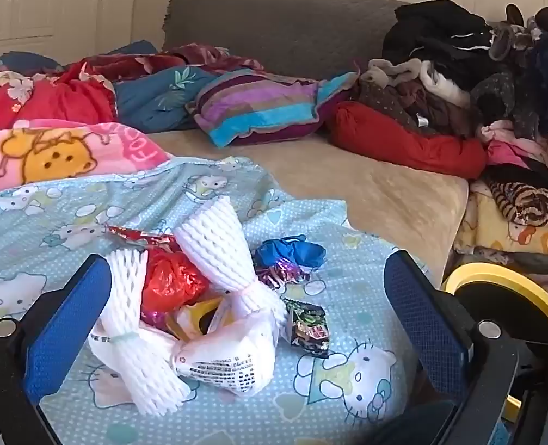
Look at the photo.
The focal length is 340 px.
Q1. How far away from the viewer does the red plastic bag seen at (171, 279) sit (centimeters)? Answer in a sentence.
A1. From the lens, the red plastic bag seen at (171, 279) is about 27.1 cm away.

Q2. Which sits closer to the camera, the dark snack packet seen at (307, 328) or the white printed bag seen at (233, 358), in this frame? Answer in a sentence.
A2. In the depth comparison of the dark snack packet seen at (307, 328) and the white printed bag seen at (233, 358), the closer one is the white printed bag.

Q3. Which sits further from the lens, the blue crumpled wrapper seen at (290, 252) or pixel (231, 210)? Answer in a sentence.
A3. Checking pixel (231, 210) against the blue crumpled wrapper seen at (290, 252), the farther from the camera turns out to be the blue crumpled wrapper seen at (290, 252).

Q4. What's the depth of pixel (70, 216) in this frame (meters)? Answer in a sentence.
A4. In this image, the depth of pixel (70, 216) is roughly 0.451 m.

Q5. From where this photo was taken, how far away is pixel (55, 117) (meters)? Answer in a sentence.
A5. From where the picture was taken, pixel (55, 117) is about 0.653 m away.

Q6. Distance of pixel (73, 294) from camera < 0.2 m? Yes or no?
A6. yes

